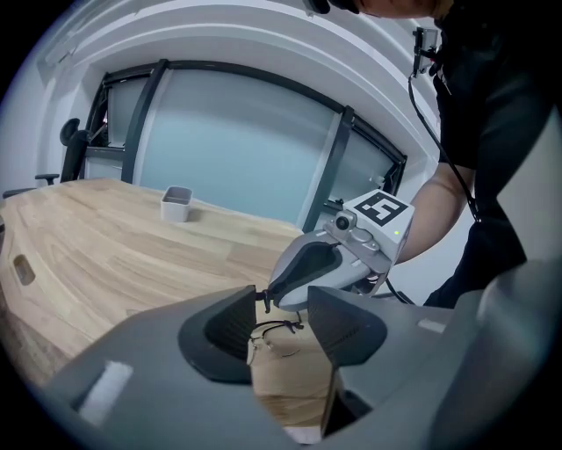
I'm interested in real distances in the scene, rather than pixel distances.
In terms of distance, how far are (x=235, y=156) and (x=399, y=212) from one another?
110.0 cm

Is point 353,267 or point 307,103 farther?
point 307,103

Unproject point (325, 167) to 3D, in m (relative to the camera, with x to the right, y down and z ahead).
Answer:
(0.392, -0.483, 1.067)

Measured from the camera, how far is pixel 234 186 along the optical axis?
1037 millimetres

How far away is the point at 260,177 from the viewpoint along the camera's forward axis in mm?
1051

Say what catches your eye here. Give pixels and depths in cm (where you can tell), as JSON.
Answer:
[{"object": "glasses", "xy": [270, 331]}, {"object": "small pale grey container", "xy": [176, 205], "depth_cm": 35.0}]

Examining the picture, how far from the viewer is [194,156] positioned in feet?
2.948

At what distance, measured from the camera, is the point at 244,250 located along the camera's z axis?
0.361m

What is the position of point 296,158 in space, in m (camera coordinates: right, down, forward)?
(0.137, -0.543, 1.048)

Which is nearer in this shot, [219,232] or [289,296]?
[289,296]

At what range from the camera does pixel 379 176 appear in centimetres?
131.5

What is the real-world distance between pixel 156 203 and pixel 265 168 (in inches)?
31.76

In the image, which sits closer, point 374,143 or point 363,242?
point 363,242

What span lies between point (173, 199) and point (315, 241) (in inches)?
18.80

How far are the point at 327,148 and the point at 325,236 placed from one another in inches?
45.93

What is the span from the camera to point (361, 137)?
108.6 centimetres

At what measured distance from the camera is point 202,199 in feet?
3.357

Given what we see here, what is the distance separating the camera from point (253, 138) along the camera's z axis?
0.938 meters
